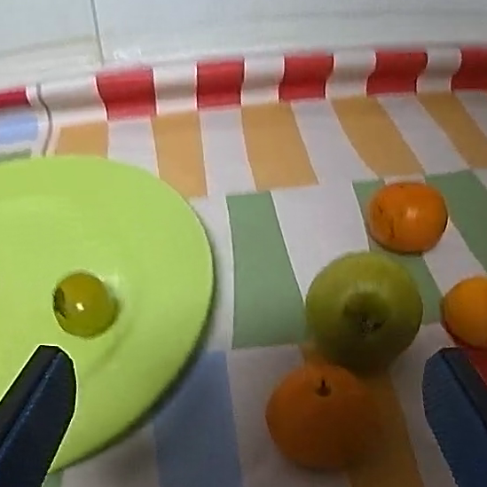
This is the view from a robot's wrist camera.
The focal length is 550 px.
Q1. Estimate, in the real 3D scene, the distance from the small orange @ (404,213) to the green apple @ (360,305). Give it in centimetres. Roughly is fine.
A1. Best guess: 8 centimetres.

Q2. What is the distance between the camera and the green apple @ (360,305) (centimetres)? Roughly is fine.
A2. Approximately 21 centimetres.

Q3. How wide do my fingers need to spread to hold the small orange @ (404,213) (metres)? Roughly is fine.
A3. About 0.04 metres across.

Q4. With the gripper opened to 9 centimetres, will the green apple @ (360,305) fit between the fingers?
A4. Yes.

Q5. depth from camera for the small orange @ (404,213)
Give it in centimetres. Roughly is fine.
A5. Close to 27 centimetres.

